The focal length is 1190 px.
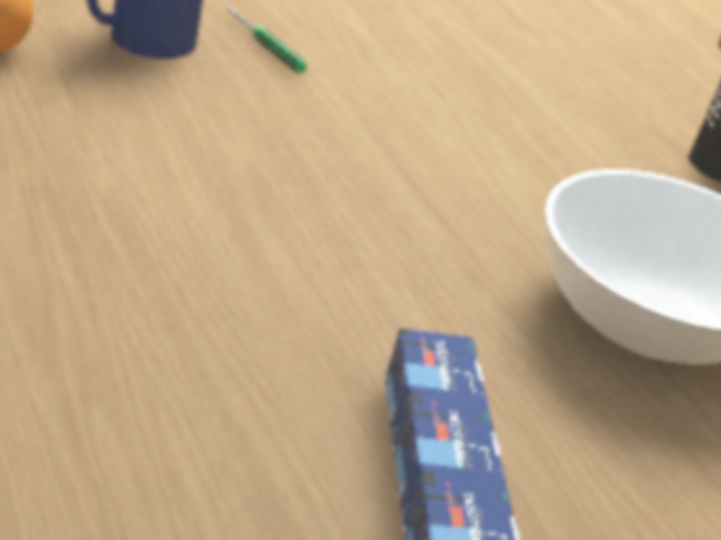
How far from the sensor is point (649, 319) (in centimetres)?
71.6

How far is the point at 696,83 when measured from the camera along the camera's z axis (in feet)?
3.827

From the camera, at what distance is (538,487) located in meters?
0.659

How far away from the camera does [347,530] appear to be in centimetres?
60.1

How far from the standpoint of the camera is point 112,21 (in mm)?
955

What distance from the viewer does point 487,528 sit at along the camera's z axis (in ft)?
1.869

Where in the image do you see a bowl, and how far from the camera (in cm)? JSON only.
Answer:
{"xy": [673, 267], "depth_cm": 85.3}

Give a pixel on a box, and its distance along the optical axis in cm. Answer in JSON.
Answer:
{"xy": [453, 499], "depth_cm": 58.0}
